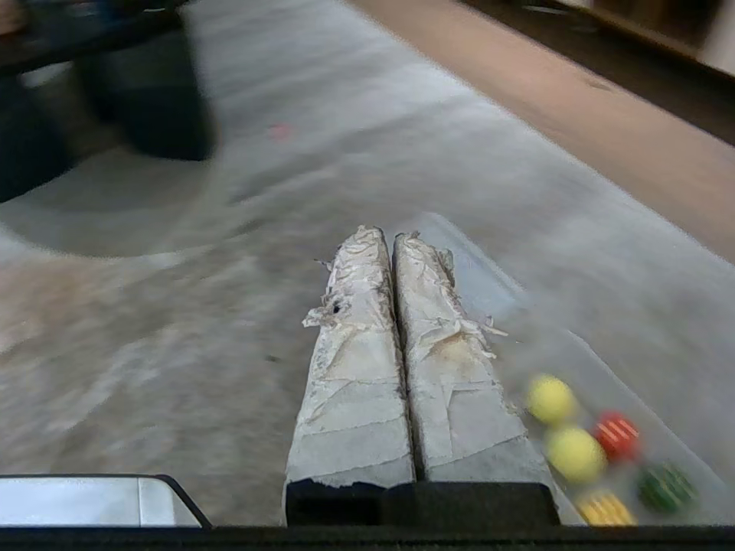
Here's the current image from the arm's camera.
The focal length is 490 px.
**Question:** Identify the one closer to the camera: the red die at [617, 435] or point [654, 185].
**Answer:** red die at [617, 435]

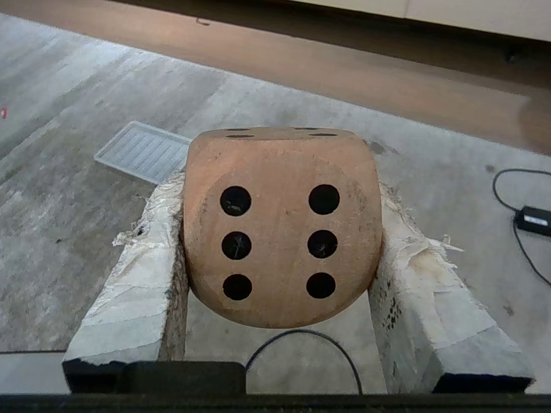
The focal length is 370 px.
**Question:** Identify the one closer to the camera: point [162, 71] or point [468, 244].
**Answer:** point [468, 244]

